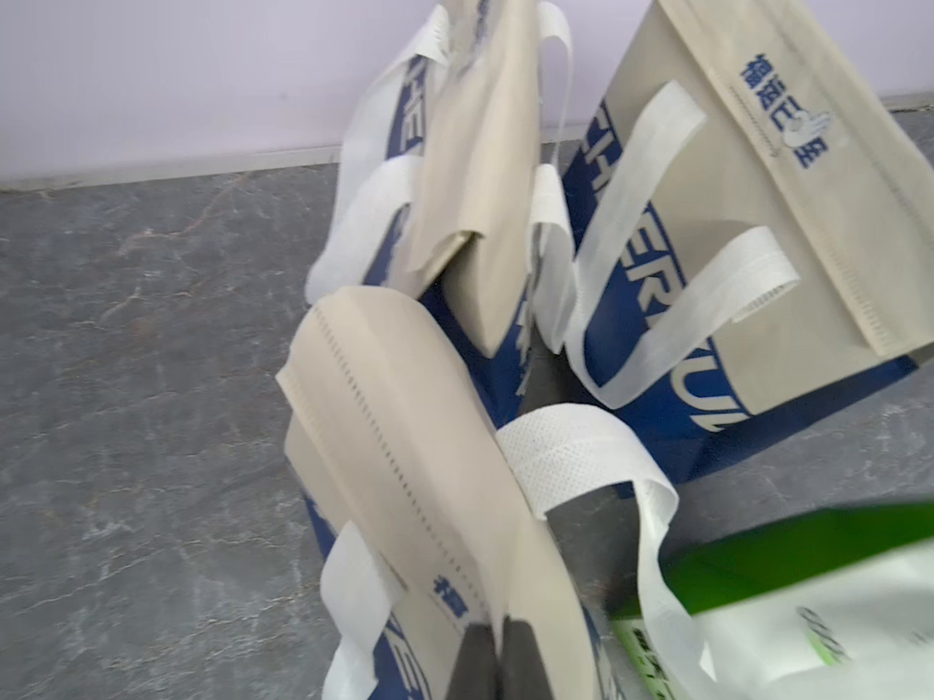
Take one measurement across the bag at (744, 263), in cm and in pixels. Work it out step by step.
True size ≈ 18.9 cm
Endpoints: (618, 70), (839, 408)
Size in pixels = √((839 - 618)² + (408 - 70)²) = 404 px
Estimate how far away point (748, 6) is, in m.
0.19
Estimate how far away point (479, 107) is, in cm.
15.2
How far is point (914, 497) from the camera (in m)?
0.38
